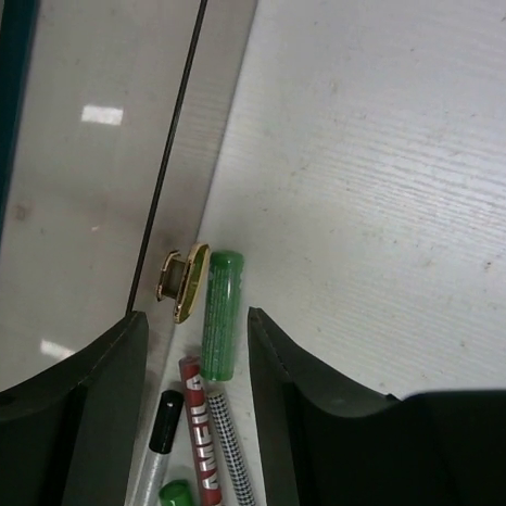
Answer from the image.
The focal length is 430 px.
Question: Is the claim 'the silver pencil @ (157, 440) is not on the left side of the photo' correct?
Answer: no

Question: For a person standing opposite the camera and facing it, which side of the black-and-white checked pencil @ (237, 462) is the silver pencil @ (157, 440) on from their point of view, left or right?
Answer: right

